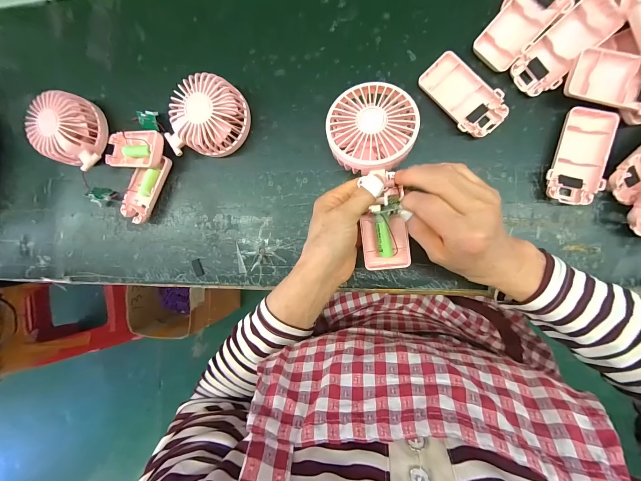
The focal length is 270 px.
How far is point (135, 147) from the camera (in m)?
0.346
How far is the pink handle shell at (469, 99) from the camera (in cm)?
30.0
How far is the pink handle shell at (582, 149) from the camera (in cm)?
28.7
